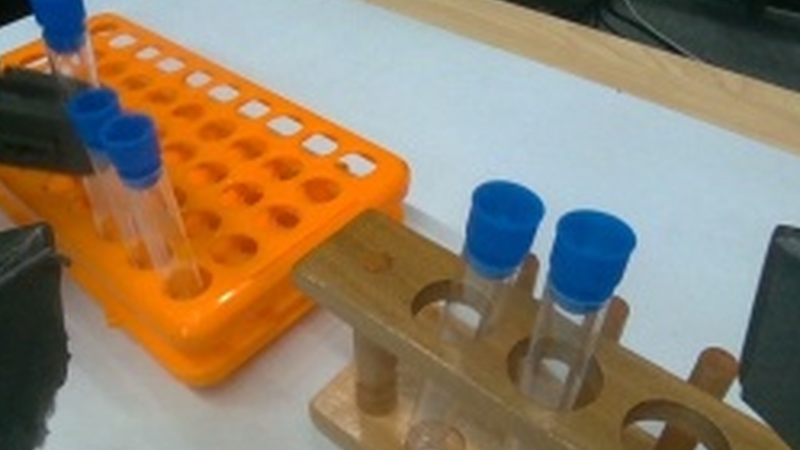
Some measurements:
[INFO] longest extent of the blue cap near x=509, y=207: 2cm
